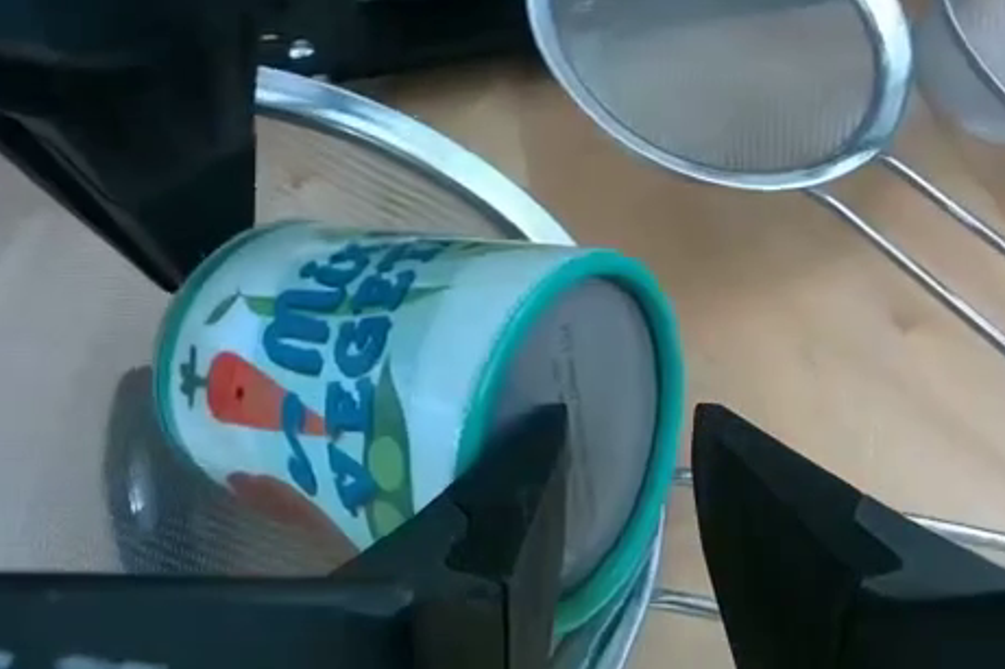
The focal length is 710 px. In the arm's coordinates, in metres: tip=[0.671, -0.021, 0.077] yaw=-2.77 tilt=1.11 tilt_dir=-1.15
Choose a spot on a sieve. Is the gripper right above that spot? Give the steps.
Sieve: at (720, 27)
Spot straight below the gripper: (630, 486)
Error right in the image ≈ 0.040 m
Error up in the image ≈ 0.151 m
Image right, in the arm's axes = (cos(yaw), sin(yaw)) = (cos(-2.77), sin(-2.77)) = (-0.932, -0.363)
Image up, in the arm's axes = (-sin(yaw), cos(yaw)) = (0.363, -0.932)
Move = error right × image right + error up × image up = 0.040 × (-0.932, -0.363) + 0.151 × (0.363, -0.932) = (0.018, -0.155) m
Goal = tip + move = (0.671, -0.021) + (0.018, -0.155) = (0.689, -0.176) m
Length of the move = √(0.018² + (-0.155)²) = 0.156 m
Lined up (within 0.02 m)? 0.156 ≥ 0.02, so no
